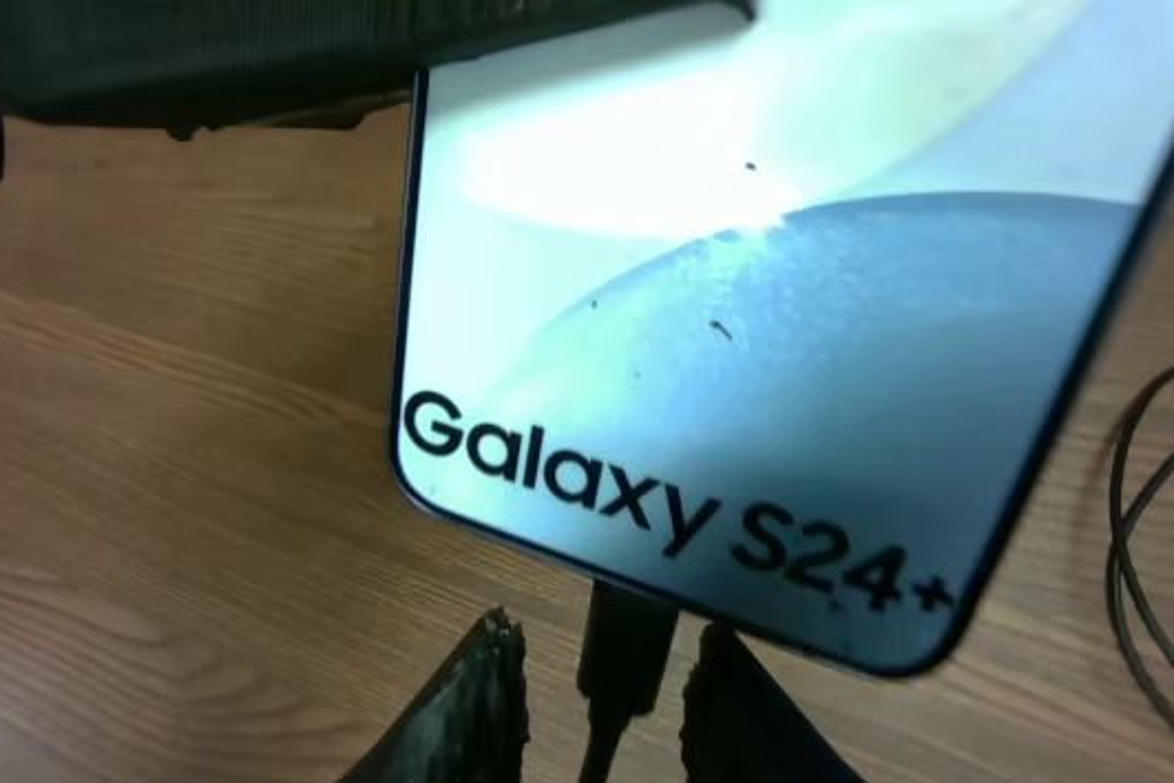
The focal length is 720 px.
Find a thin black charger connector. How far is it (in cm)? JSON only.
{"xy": [633, 620], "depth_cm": 9.7}
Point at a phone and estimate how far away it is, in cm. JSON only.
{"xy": [781, 224], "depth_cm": 6.4}
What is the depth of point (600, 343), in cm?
7.2
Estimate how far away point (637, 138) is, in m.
0.07
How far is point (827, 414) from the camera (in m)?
0.07
